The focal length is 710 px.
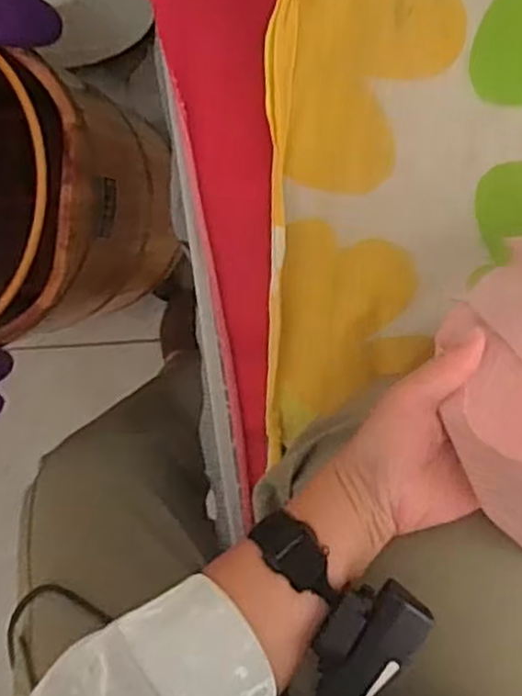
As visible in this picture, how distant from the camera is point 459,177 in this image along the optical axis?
51.0 cm

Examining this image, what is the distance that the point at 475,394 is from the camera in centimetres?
38.0

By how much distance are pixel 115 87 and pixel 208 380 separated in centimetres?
67.4

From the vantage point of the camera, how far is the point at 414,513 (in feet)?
1.295

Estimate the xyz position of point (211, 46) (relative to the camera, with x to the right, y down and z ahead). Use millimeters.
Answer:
(-35, -227, 524)

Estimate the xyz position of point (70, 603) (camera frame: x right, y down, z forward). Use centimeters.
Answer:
(-13.7, 18.8, 58.1)

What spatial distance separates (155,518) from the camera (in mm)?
605

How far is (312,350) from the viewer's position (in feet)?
1.829

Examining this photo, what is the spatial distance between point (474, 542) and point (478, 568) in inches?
0.64

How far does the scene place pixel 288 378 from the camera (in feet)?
1.861

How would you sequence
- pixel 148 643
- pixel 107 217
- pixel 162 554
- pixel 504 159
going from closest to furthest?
pixel 148 643
pixel 504 159
pixel 162 554
pixel 107 217

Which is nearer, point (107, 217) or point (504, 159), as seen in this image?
point (504, 159)

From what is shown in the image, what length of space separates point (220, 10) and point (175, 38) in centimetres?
4.1

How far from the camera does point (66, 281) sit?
70.2 centimetres

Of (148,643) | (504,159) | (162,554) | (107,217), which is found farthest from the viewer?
(107,217)

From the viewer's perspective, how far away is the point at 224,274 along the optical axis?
566 mm

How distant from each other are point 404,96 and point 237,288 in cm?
19.6

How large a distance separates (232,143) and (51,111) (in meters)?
0.206

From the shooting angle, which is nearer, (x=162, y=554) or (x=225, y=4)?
(x=225, y=4)

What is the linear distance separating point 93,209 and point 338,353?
284 millimetres

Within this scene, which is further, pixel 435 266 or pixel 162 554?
pixel 162 554

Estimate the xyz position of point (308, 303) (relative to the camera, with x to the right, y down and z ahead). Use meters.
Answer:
(0.039, -0.036, 0.551)

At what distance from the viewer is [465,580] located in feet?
1.386
